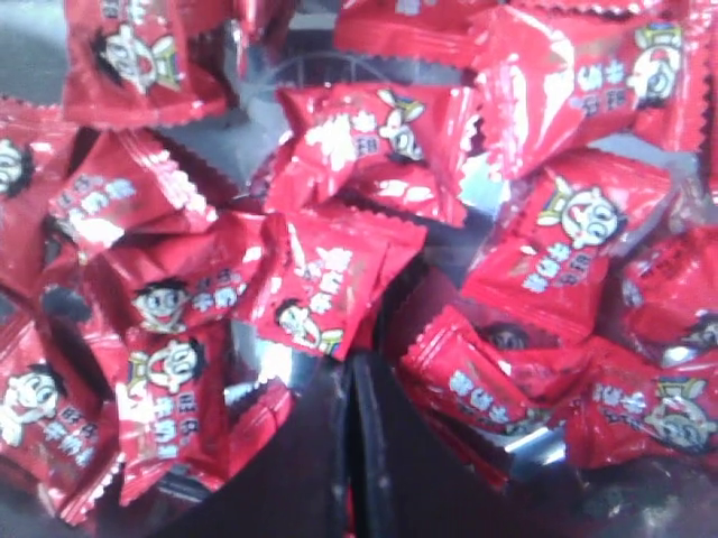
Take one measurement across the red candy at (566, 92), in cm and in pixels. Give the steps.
True span ≈ 4.0 cm
Endpoints: (481, 92), (706, 92)
Span in pixels = 706 − 481 = 225 px
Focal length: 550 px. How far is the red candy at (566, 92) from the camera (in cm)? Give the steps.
Depth = focal length × true span / span in pixels = 550 × 4.0 / 225 = 9.8 cm
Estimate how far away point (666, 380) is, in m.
0.11
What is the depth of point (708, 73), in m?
0.10
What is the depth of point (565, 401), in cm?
12.1
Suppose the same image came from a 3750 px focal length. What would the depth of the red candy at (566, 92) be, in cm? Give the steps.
Depth = focal length × true span / span in pixels = 3750 × 4.0 / 225 = 66.7 cm
